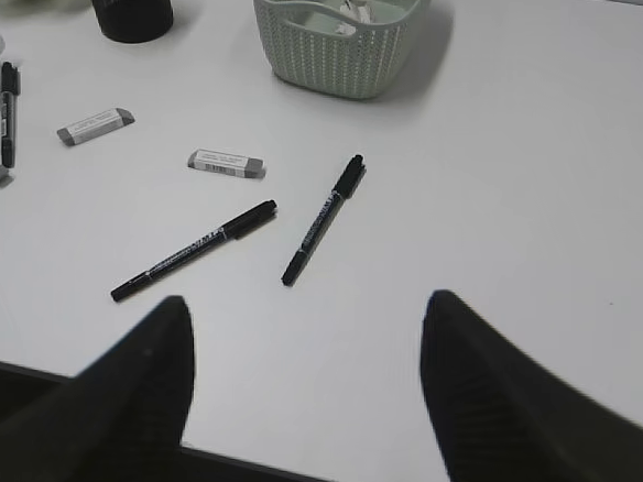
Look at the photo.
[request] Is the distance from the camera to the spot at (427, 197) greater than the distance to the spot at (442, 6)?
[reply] no
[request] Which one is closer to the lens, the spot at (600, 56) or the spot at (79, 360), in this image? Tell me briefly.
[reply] I'd say the spot at (79, 360).
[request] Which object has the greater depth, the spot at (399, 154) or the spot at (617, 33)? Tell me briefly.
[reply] The spot at (617, 33) is the farther one.
